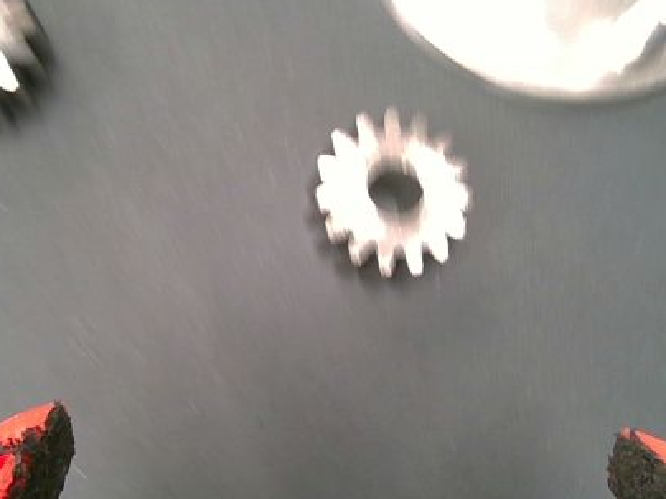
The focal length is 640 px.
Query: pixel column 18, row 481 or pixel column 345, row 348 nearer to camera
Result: pixel column 18, row 481
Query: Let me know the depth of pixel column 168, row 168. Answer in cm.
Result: 18.3
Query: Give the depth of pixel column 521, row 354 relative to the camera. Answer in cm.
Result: 19.1
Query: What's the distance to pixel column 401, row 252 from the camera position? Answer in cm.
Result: 16.9
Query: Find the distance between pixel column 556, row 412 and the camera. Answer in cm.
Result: 18.9
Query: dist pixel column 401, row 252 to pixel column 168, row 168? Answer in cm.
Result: 7.1
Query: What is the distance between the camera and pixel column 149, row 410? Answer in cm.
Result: 17.1
